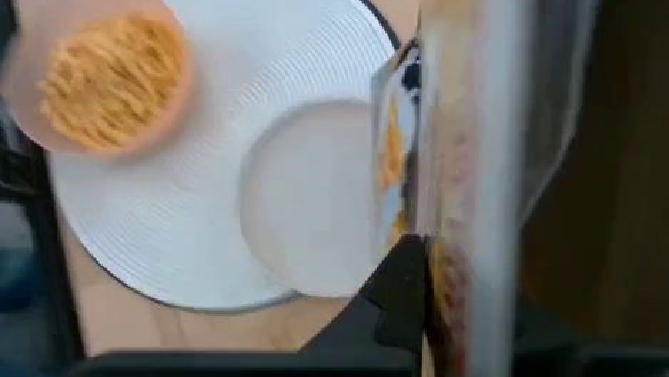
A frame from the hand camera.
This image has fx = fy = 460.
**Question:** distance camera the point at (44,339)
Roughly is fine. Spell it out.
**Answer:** Nineteen inches.

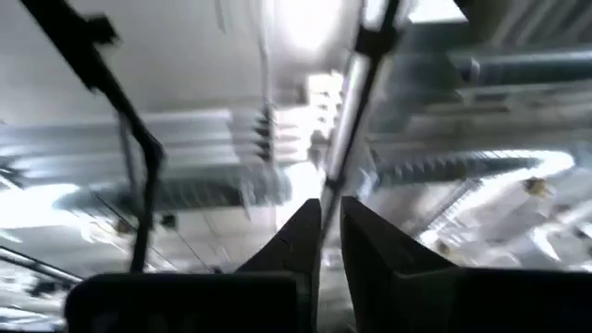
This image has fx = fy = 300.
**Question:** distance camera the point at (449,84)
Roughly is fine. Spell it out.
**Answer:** Seventy-one inches.

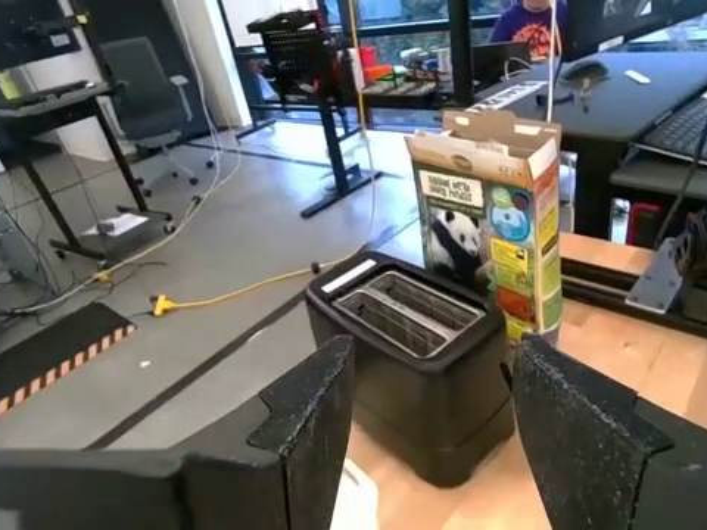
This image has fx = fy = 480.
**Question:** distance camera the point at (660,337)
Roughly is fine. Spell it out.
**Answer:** Twenty-three inches.

